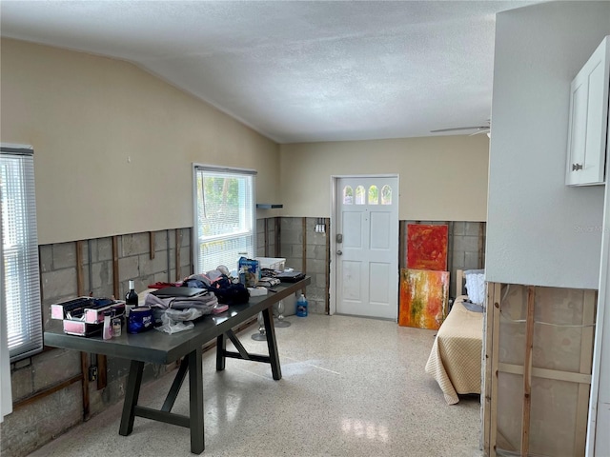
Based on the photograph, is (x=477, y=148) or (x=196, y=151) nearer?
(x=196, y=151)

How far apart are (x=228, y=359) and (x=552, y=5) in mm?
3791

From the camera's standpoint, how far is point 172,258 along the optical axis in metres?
3.79

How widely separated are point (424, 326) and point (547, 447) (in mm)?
2654

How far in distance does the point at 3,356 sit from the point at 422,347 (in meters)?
3.79

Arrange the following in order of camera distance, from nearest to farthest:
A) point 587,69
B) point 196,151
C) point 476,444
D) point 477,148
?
1. point 587,69
2. point 476,444
3. point 196,151
4. point 477,148

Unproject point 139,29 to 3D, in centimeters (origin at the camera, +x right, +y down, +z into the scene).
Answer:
(-98, -118, 240)

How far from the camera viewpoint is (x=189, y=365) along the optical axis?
2555mm

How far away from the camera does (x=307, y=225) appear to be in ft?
18.7

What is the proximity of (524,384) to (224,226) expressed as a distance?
10.7 ft

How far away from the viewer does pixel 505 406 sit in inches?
99.3

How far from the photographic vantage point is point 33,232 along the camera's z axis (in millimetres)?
2500

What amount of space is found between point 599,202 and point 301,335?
134 inches

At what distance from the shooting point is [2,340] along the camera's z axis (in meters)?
2.00

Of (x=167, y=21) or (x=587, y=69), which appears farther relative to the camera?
(x=167, y=21)

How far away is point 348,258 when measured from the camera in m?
5.67

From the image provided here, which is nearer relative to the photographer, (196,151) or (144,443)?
(144,443)

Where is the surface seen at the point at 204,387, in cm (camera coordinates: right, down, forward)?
(-86, 136, 347)

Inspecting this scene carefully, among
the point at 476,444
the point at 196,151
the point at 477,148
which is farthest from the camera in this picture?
the point at 477,148

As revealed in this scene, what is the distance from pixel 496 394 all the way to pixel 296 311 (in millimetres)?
3419

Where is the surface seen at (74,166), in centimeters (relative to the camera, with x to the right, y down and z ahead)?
(-157, -43, 276)

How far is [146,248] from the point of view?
11.3 feet

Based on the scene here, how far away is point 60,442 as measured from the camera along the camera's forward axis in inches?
104
